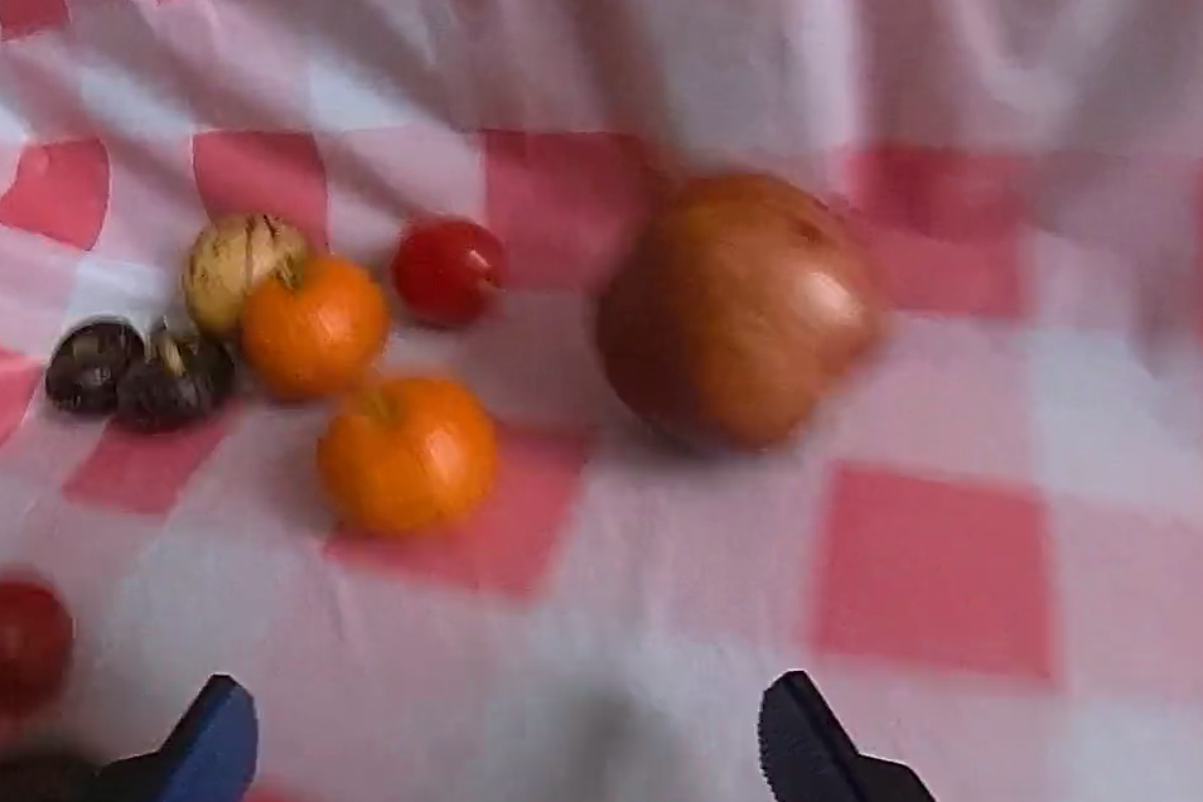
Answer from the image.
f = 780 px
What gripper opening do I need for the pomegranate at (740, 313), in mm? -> 52 millimetres.
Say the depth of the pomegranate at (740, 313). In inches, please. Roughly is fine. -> 6 inches.
